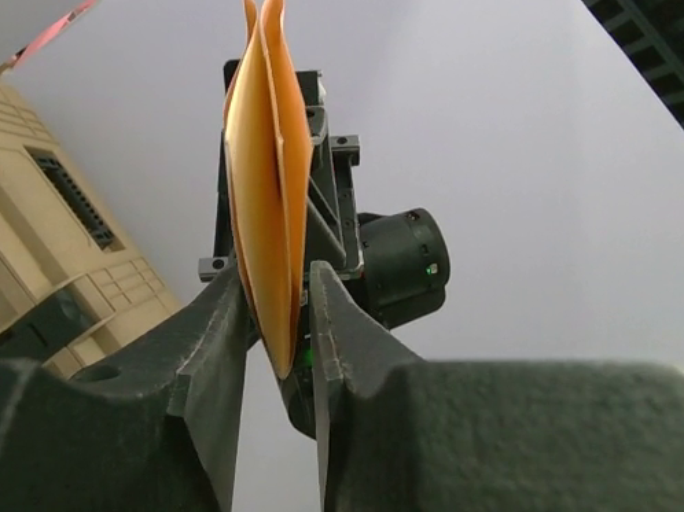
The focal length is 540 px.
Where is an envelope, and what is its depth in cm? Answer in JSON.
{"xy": [267, 139], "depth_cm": 12.3}
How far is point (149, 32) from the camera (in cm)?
82.8
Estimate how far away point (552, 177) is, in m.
0.786
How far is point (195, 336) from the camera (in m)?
0.091
